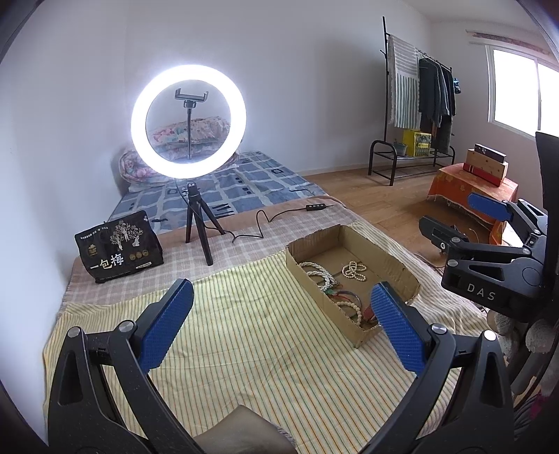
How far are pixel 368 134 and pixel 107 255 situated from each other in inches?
93.39

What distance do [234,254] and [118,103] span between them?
1359 millimetres

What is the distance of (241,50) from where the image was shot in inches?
49.76

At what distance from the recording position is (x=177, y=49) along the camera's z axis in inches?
42.34

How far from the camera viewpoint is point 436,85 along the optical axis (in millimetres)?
1421

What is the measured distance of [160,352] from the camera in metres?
0.07

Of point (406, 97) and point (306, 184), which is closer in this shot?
point (306, 184)

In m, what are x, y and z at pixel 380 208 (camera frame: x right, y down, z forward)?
(0.717, -0.085, 1.416)

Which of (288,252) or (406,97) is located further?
(406,97)

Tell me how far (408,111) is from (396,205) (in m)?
1.06

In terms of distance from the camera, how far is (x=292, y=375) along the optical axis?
27.0 cm

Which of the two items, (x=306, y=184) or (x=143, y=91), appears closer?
(x=143, y=91)

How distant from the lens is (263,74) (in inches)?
56.21

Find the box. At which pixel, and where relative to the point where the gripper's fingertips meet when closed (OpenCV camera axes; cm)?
(402, 269), offset (24.8, 6.4, 24.9)

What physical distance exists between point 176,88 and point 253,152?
4.332 ft

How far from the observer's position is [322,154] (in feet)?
6.51

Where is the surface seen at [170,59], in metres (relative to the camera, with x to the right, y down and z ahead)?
(-0.809, -1.185, 1.096)

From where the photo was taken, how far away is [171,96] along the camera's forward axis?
123.7 centimetres
